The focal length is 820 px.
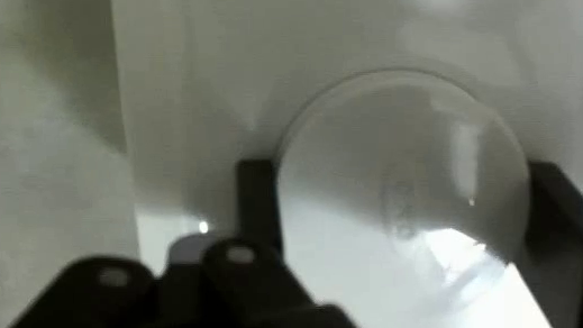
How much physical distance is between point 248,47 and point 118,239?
21.1 centimetres

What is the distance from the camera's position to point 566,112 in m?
0.167

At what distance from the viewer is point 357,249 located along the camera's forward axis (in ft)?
0.540

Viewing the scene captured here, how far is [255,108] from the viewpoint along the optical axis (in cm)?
16.5

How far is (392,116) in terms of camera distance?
157 mm

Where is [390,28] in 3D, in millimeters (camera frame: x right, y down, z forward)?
(19, -26, 160)

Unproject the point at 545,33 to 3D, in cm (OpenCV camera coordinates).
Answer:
(4.9, -2.6, 16.2)

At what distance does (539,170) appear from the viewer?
15.9 cm

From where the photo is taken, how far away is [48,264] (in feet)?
1.162

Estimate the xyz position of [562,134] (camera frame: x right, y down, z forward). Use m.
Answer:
(0.054, -0.006, 0.169)

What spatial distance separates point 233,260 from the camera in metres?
0.122

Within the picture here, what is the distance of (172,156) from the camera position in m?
0.166

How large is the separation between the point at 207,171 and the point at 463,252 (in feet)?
0.176

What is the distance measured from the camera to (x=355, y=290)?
0.168 m
